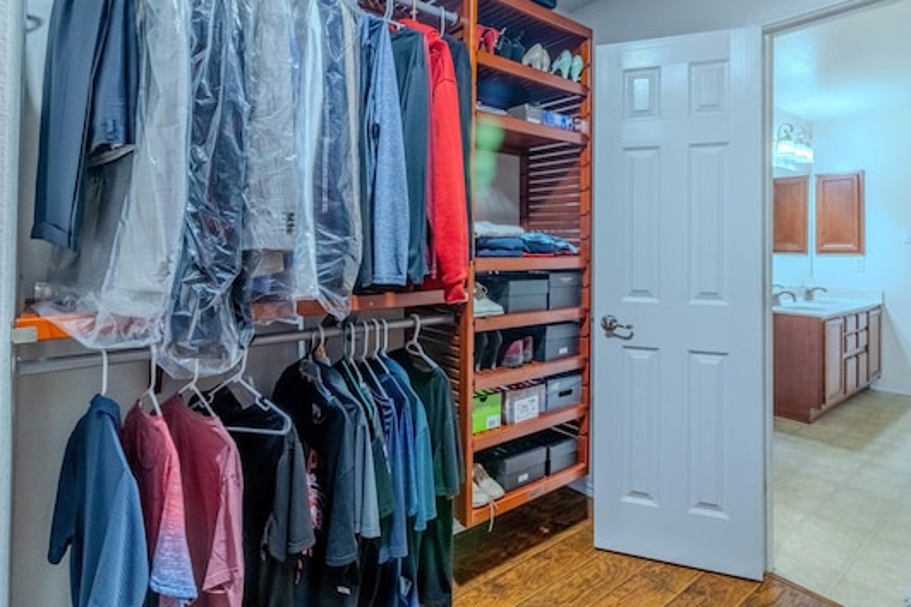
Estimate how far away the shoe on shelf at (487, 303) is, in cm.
186.4
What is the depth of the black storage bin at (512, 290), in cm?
198.0
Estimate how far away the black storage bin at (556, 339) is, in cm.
210.9
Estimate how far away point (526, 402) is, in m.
1.977
